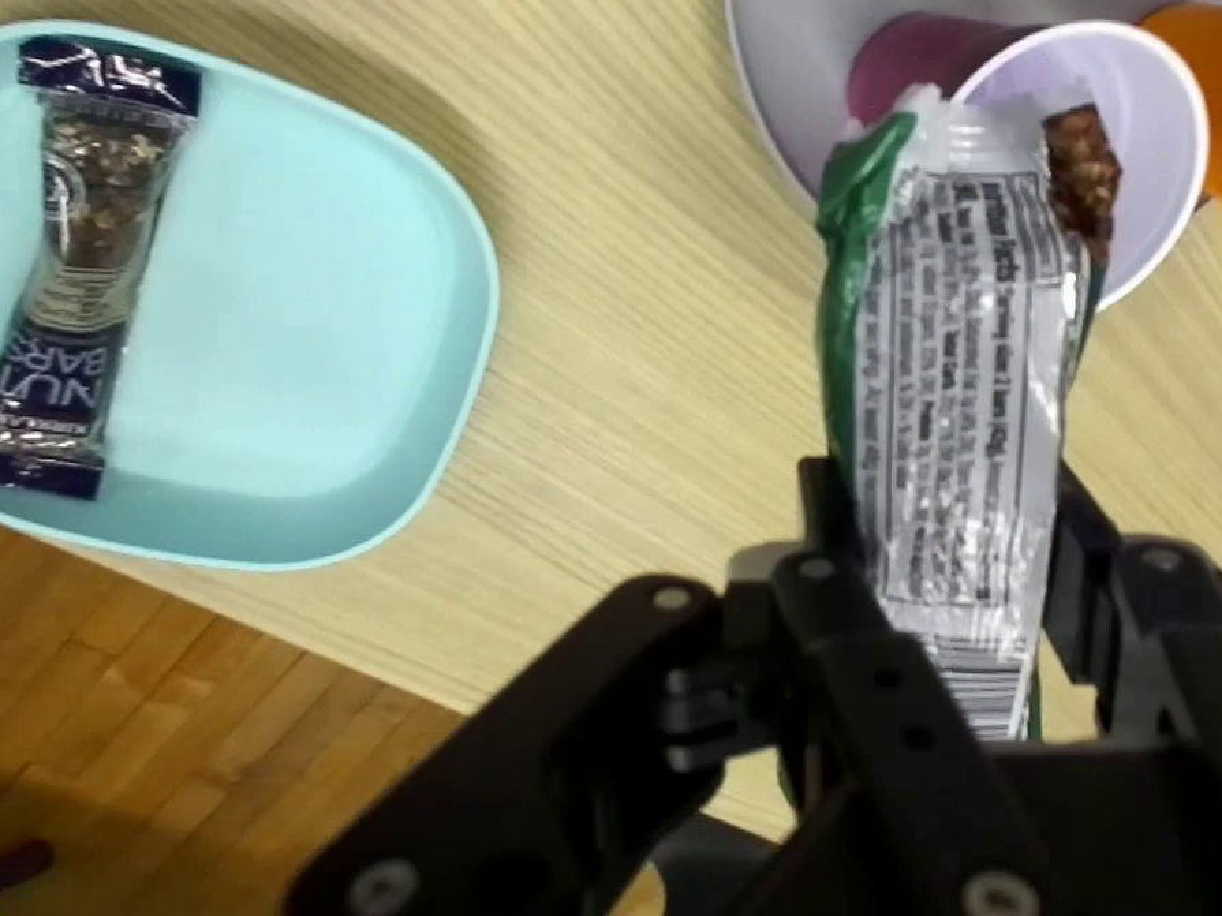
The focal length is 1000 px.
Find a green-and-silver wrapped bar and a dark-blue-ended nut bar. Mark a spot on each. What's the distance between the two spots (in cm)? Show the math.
Green-and-silver wrapped bar: pixel (963, 341), depth ≈ 12.9 cm
Dark-blue-ended nut bar: pixel (94, 254), depth ≈ 33.3 cm
Difference in the image plane ≈ 24.9 cm
Depth difference = 33.3 - 12.9 = 20.4 cm
Total distance = √(difference in the image plane² + depth difference²) = √(24.9² + 20.4²) = 32.2 cm
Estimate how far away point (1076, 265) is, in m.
0.13
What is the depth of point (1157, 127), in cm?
30.7
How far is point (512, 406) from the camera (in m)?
0.42
